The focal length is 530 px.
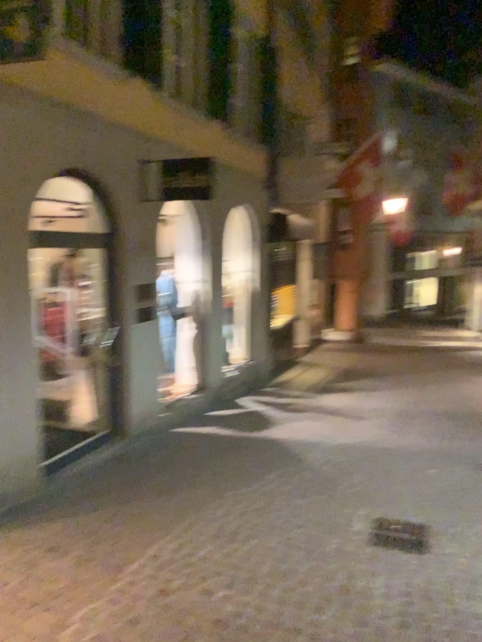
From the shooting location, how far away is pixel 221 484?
4.59 meters

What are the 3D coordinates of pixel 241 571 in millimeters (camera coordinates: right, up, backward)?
(6, -1520, -3139)

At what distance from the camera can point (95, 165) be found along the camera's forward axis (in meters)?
4.84

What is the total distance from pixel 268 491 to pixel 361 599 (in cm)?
163

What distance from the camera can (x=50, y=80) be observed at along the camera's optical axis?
4.06 m

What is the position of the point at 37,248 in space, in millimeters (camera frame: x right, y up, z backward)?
(-1627, 529, -4285)

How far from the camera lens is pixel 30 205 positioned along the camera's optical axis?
4.00 m

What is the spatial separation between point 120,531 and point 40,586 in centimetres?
76

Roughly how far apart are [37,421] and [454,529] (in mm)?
3254

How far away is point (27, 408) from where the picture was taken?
404 centimetres

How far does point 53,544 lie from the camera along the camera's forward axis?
11.1ft

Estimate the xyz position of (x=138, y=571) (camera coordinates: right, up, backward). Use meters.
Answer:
(-0.59, -1.49, -3.09)

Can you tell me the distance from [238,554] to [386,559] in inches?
36.9

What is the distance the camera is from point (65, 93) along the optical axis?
418cm

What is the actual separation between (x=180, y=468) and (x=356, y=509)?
164cm

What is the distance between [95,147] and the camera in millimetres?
4770

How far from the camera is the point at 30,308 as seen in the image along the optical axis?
4.03 metres
